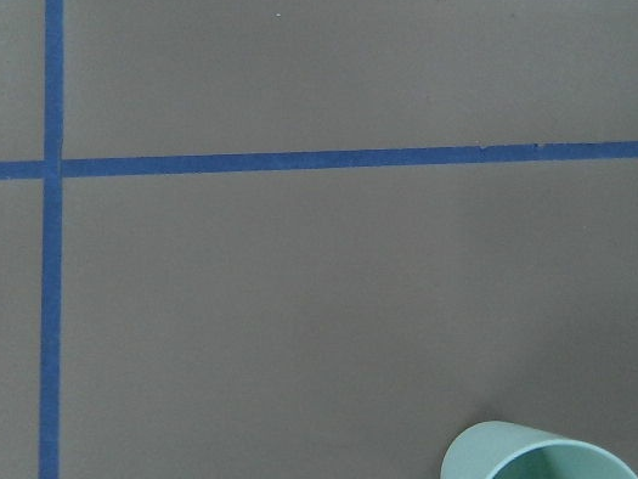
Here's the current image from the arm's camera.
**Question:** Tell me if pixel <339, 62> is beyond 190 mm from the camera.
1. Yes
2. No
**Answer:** 1

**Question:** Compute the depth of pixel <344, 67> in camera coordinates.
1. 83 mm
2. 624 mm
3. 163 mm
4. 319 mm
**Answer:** 4

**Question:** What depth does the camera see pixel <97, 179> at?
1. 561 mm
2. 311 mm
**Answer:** 2

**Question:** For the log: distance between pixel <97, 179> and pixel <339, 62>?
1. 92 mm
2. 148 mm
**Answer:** 2

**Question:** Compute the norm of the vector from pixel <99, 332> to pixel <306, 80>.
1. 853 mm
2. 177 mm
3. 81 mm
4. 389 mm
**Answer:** 2

